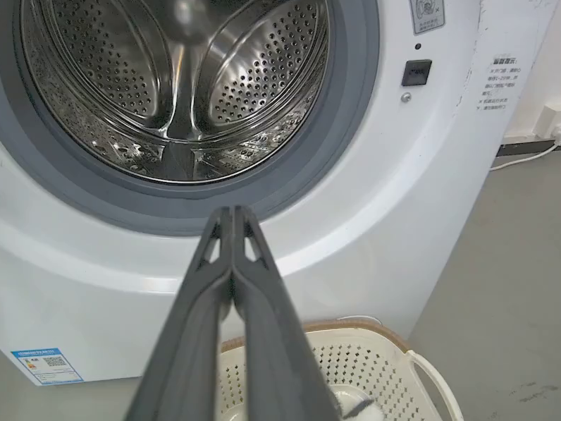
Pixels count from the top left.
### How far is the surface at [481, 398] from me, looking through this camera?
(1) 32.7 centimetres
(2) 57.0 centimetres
2

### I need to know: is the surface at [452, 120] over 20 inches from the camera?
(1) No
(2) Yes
1

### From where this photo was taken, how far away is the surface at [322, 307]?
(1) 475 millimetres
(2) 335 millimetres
1

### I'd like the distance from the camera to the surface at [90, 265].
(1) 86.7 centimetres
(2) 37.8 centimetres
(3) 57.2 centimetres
2

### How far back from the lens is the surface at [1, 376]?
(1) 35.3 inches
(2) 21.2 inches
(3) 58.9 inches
2

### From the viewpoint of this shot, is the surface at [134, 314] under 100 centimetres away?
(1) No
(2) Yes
2

